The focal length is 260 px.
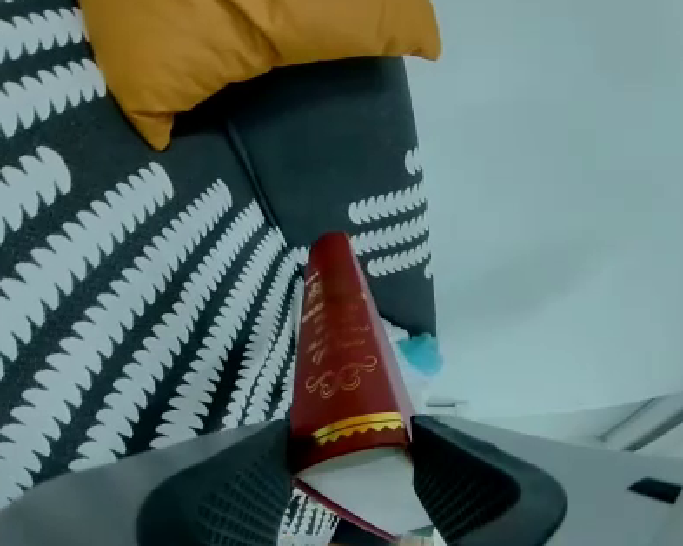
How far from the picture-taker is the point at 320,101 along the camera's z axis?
0.344m

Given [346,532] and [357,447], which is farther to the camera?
[346,532]

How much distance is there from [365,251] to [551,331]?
0.635 m

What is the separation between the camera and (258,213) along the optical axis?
1.434 feet

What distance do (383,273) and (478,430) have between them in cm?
48.7

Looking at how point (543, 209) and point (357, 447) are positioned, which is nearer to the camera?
point (357, 447)

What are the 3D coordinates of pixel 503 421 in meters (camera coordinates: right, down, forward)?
(0.788, 0.713, 1.033)

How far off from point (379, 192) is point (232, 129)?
0.843ft

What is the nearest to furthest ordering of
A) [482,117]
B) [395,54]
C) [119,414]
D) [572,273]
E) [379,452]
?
1. [379,452]
2. [119,414]
3. [395,54]
4. [482,117]
5. [572,273]

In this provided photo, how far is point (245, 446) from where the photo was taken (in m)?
0.064

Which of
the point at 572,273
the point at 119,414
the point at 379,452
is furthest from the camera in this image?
the point at 572,273

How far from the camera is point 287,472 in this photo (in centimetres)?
7.8

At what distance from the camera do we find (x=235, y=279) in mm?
356

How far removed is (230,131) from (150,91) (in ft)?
0.613

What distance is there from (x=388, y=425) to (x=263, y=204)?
434mm

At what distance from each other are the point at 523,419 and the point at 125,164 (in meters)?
1.571

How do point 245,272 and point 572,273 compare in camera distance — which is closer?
point 245,272

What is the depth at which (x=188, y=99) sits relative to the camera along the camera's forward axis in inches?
8.57

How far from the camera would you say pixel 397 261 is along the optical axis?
0.530 m

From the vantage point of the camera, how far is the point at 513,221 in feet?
1.591

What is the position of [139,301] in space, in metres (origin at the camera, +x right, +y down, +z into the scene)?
(-0.190, 0.024, 0.212)

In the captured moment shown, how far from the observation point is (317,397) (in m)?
0.094

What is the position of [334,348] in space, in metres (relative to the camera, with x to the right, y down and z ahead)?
(-0.003, 0.032, 0.108)
